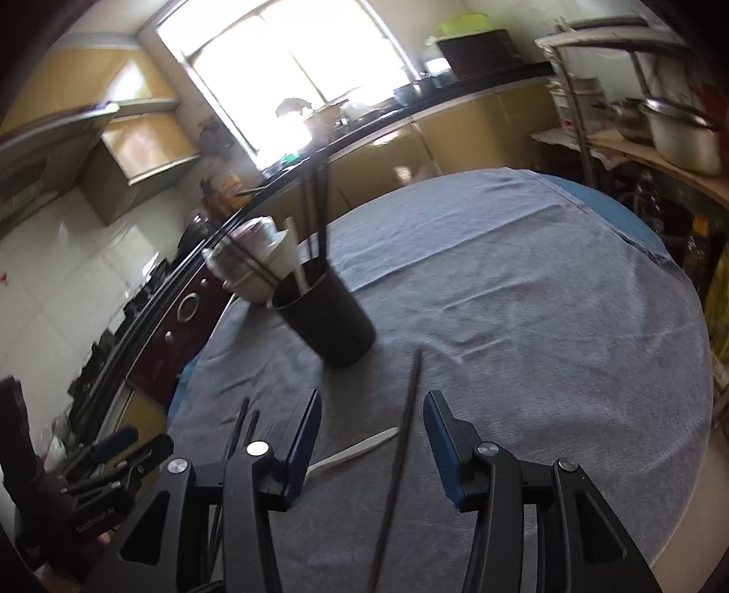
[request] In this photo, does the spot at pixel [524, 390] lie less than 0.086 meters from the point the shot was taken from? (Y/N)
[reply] N
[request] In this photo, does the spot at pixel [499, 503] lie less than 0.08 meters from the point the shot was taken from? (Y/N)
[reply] Y
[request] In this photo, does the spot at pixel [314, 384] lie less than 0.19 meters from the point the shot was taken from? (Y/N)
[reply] N
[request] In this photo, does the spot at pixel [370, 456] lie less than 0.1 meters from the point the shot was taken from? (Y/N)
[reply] N
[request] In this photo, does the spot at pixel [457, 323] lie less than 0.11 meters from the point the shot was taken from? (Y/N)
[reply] N
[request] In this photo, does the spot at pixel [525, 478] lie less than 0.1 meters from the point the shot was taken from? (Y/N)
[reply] Y
